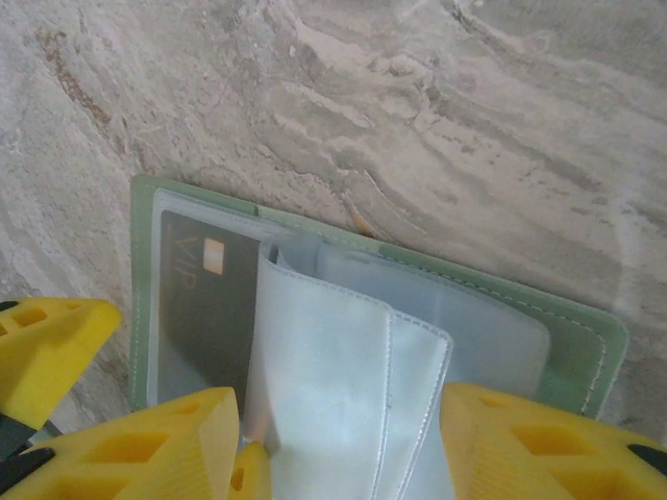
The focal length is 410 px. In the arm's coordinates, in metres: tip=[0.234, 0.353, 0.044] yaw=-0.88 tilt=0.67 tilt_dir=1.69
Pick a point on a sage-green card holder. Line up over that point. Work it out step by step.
Sage-green card holder: at (193, 260)
Spot straight below the gripper: (363, 387)
Error right in the picture ≈ -0.069 m
Error up in the picture ≈ 0.028 m
Picture right, in the arm's axes = (cos(yaw), sin(yaw)) = (cos(-0.88), sin(-0.88)) = (0.637, -0.771)
Picture up, in the arm's axes = (-sin(yaw), cos(yaw)) = (0.771, 0.637)
Move = error right × picture right + error up × picture up = -0.069 × (0.637, -0.771) + 0.028 × (0.771, 0.637) = (-0.022, 0.071) m
Target = tip + move = (0.234, 0.353) + (-0.022, 0.071) = (0.212, 0.424) m
Distance to move = √((-0.022)² + 0.071²) = 0.074 m
Lined up before the move (within 0.02 m)? 0.074 ≥ 0.02, so no
